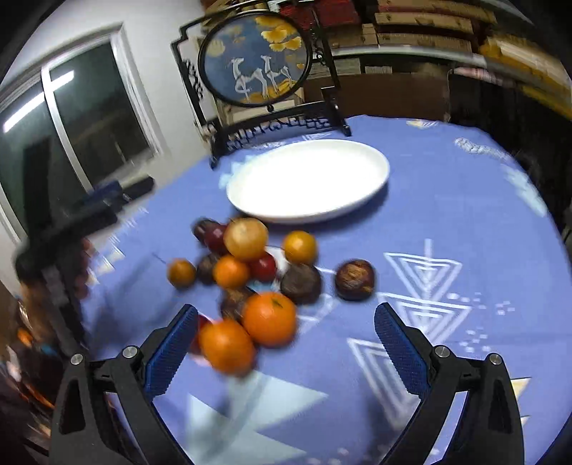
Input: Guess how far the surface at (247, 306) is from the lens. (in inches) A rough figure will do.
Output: 7 inches
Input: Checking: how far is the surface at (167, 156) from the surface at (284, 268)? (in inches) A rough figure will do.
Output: 56 inches
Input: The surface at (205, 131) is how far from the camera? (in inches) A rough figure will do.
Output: 55 inches
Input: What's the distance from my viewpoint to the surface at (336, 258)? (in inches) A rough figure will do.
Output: 9 inches
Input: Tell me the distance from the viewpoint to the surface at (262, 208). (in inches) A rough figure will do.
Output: 13 inches
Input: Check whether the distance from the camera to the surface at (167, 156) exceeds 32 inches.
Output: yep
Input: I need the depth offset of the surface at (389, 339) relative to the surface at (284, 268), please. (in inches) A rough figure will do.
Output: -6 inches
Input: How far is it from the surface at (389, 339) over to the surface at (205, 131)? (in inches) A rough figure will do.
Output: 67 inches
